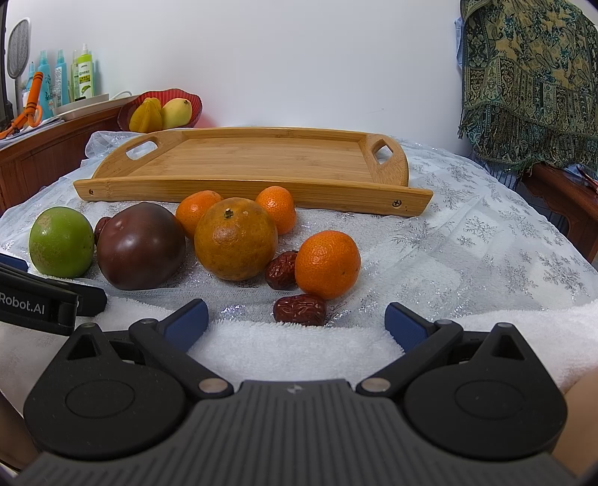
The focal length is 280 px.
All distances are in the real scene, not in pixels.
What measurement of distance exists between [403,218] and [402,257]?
0.06 m

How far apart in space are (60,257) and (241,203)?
13.8cm

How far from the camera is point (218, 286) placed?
16.9 cm

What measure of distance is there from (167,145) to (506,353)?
47.2 centimetres

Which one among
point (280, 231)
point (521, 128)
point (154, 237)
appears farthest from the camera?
point (521, 128)

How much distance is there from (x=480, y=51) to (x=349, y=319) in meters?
0.79

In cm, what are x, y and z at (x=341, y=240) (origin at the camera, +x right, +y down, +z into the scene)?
(2.4, 0.1, 15.2)

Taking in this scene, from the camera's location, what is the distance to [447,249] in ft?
0.65

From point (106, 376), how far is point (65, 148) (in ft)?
2.00

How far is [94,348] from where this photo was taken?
67 mm

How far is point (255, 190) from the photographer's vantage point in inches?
9.11

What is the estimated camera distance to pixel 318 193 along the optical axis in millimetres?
228

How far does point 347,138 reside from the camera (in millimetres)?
434

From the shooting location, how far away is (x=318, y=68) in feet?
2.07

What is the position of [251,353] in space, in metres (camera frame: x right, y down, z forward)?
(-0.021, 0.053, 0.119)

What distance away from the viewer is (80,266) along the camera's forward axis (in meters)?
0.16

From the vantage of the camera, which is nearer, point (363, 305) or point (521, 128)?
point (363, 305)

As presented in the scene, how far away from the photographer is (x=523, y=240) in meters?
0.22

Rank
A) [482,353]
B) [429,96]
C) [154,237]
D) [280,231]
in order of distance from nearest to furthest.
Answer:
[482,353] < [154,237] < [280,231] < [429,96]

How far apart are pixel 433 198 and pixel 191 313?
0.26 metres

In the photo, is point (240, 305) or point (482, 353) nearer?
point (482, 353)

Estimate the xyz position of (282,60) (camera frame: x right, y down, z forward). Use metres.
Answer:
(-0.037, -0.471, 0.626)
